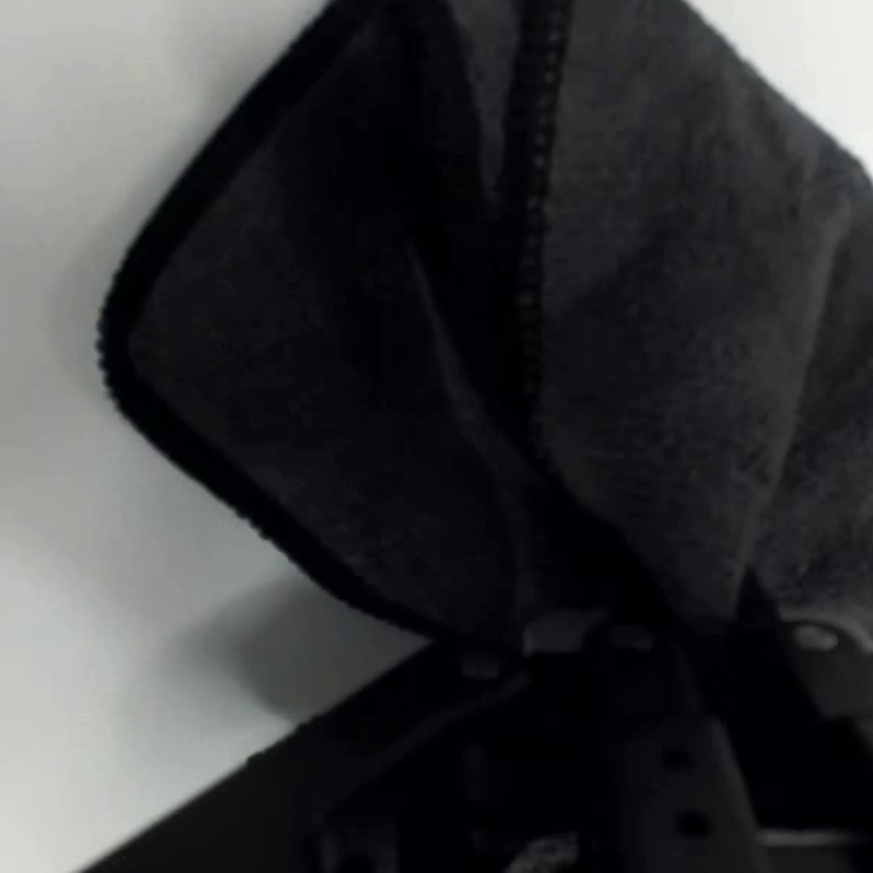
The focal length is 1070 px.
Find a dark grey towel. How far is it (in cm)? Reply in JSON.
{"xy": [532, 336], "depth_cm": 13.9}
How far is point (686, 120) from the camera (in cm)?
14.6
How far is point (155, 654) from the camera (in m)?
0.193
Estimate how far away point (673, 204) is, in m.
0.143
